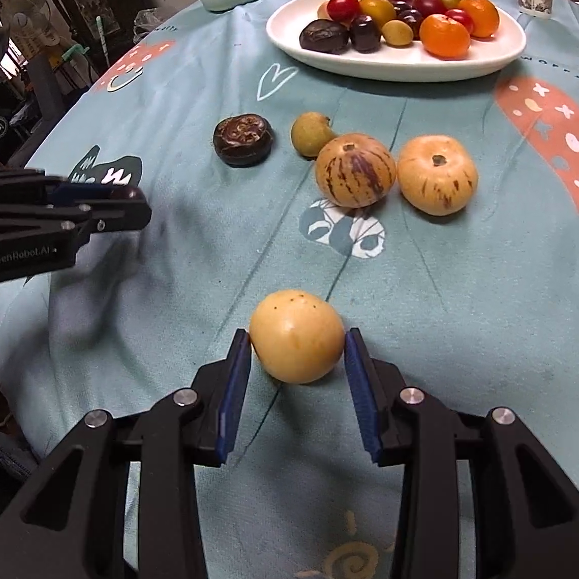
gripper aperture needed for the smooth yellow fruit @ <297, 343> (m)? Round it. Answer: approx. 0.03 metres
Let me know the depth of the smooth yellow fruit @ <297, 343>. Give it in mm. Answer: approx. 106 millimetres
